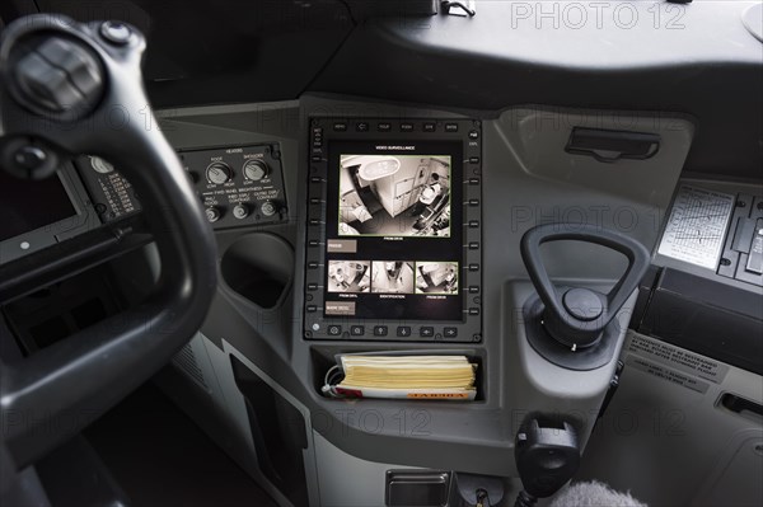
Query: What's the actual width across the small display screen at <394, 230>? [centimetres]
Result: 14.2
Query: Measure the width of the screen bezel at <319, 225> from the image. [centimetres]
Result: 18.9
Query: From this photo, how wide is the cup holder? [centimetres]
Result: 8.2
Query: How long would the storage compartment at <399, 348> be if I held it up to a ruler? [centimetres]
Result: 18.5
Query: Find the real distance, not the image one, between the screen bezel at <319, 225> and the storage compartment at <399, 348>. [centimetres]
Result: 15.6
